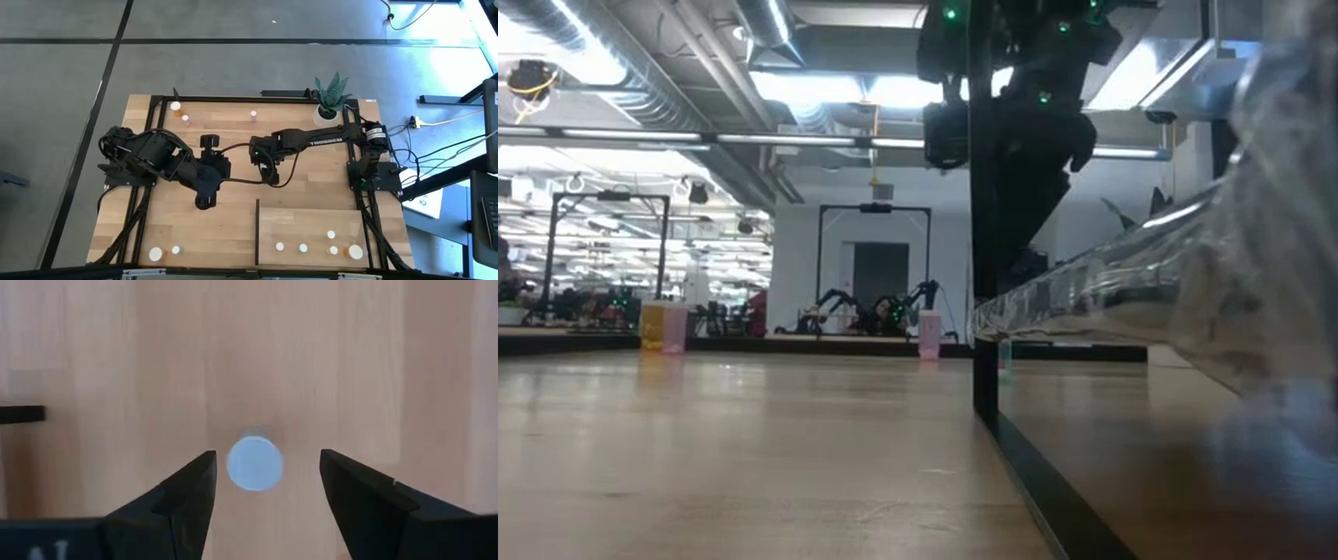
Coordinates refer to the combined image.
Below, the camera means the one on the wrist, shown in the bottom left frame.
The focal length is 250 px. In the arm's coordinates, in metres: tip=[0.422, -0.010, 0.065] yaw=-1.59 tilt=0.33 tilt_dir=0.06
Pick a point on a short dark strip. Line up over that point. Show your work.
Short dark strip: pixel (22, 414)
Going straight down, the gripper lands at: (271, 456)
Error right in the picture ~ -0.162 m
Error up in the picture ~ 0.019 m
Picture right, in the arm's axes = (cos(yaw), sin(yaw)) = (cos(-1.59), sin(-1.59)) = (-0.019, -1.000)
Picture up, in the arm's axes = (-sin(yaw), cos(yaw)) = (1.000, -0.019)
Move = error right * picture right + error up * picture up = -0.162 * (-0.019, -1.000) + 0.019 * (1.000, -0.019) = (0.022, 0.162) m
Goal = tip + move = (0.422, -0.010) + (0.022, 0.162) = (0.444, 0.152) m
Distance to move = sqrt(0.022**2 + 0.162**2) = 0.163 m
Already lined up (within 0.02 m)? 0.163 >= 0.02, so no
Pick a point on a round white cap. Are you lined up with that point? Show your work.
Round white cap: pixel (254, 464)
Going straight down, the gripper lands at: (271, 456)
Error right in the picture ~ -0.008 m
Error up in the picture ~ -0.003 m
Picture right, in the arm's axes = (cos(yaw), sin(yaw)) = (cos(-1.59), sin(-1.59)) = (-0.019, -1.000)
Picture up, in the arm's axes = (-sin(yaw), cos(yaw)) = (1.000, -0.019)
Move = error right * picture right + error up * picture up = -0.008 * (-0.019, -1.000) + (-0.003) * (1.000, -0.019) = (-0.003, 0.008) m
Goal = tip + move = (0.422, -0.010) + (-0.003, 0.008) = (0.419, -0.002) m
Distance to move = sqrt((-0.003)**2 + 0.008**2) = 0.009 m
Lined up (within 0.02 m)? 0.009 < 0.02, so yes
